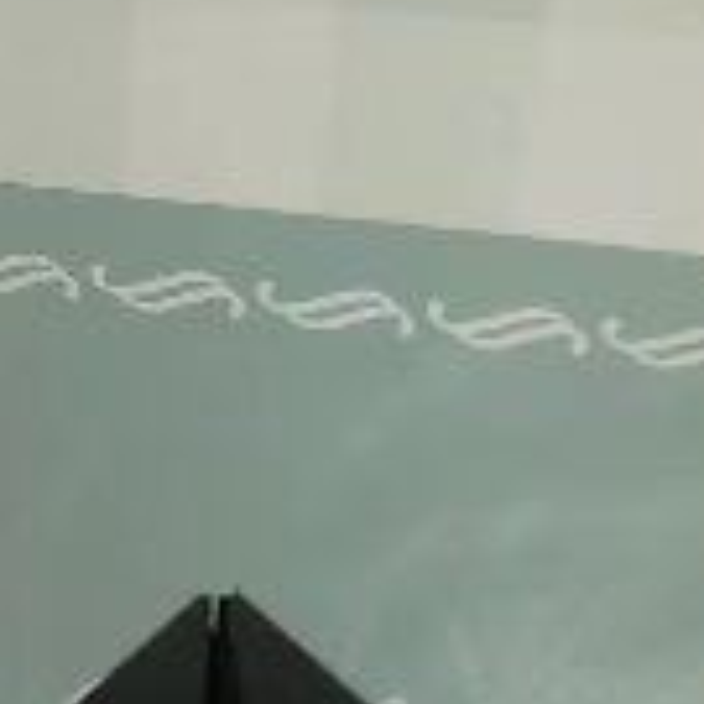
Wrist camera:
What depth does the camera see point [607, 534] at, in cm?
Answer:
28.2 cm
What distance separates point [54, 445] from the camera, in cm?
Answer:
27.9 cm
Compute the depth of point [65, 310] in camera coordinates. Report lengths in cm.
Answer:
27.3 cm
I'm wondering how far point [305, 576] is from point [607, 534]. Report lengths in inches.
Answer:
2.8 in
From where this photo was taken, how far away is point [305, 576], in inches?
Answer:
11.2 in
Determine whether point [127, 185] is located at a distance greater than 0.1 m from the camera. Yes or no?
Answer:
yes
